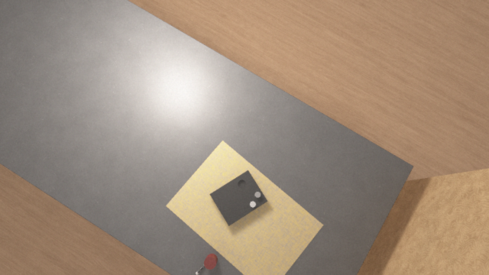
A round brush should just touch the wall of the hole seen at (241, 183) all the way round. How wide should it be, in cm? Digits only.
2.5
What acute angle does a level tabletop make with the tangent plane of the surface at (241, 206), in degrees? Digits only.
0
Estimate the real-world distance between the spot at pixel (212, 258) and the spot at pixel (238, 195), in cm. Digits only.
20.2
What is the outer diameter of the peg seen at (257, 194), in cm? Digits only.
1.8
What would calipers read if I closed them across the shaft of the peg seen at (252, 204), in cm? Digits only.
1.8
